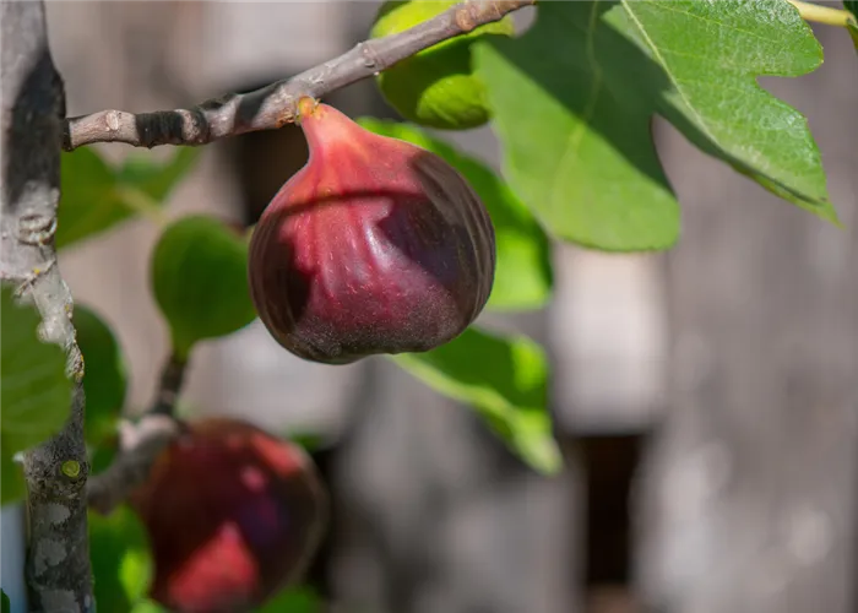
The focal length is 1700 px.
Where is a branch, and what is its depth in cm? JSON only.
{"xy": [140, 444], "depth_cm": 40.3}
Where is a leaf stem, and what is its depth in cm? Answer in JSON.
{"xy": [142, 205], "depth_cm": 45.6}
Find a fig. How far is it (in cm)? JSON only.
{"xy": [368, 248], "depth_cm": 31.3}
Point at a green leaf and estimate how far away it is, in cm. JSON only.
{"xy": [505, 218], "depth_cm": 43.7}
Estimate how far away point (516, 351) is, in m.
0.452
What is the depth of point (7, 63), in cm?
27.7
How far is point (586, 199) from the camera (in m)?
0.372
